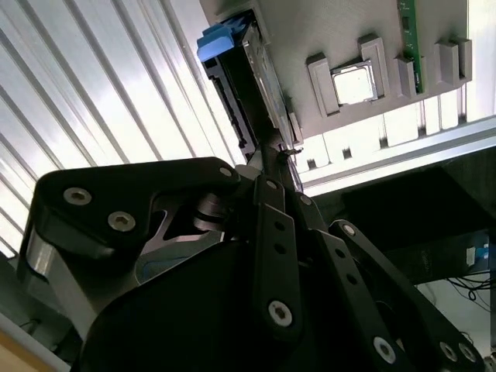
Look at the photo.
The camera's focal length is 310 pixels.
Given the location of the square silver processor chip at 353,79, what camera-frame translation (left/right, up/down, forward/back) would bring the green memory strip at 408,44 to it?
4.0 cm left, 2.3 cm down, 2.0 cm forward
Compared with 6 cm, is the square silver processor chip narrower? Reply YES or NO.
YES
